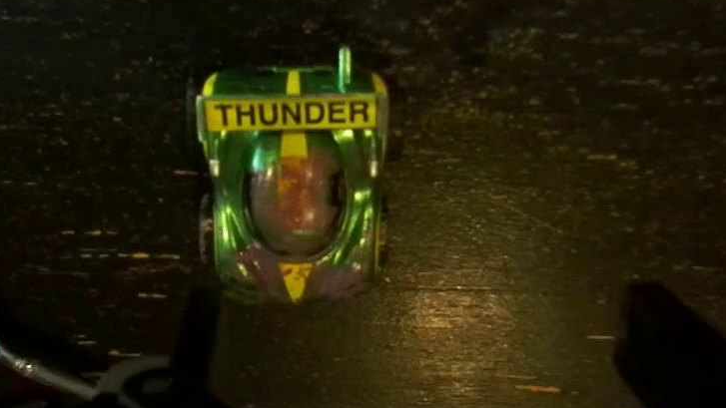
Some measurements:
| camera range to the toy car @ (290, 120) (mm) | 206 |
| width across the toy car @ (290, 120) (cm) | 5.0 |
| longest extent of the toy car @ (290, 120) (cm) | 7.0 |
